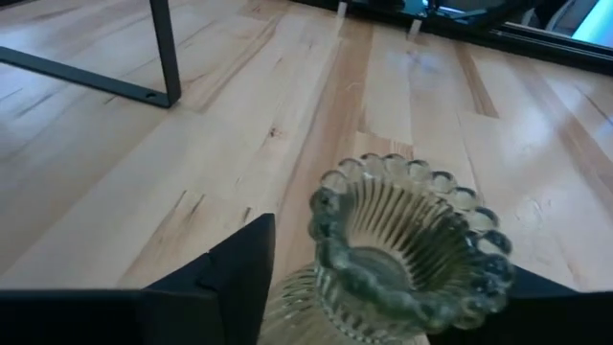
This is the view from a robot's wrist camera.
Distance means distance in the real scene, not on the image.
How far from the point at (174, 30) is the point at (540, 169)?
Just about 37.6cm.
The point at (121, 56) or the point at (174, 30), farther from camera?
That's the point at (174, 30).
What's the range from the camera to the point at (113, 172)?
It's 17.8cm away.
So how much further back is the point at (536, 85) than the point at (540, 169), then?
The point at (536, 85) is 13.4cm farther back.
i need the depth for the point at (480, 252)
The camera is 6.9cm from the point at (480, 252).
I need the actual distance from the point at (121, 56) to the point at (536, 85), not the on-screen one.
Estimated: 46.6cm.
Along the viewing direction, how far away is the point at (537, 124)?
Estimated at 30.8cm.
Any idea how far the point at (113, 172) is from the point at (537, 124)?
Just about 36.9cm.
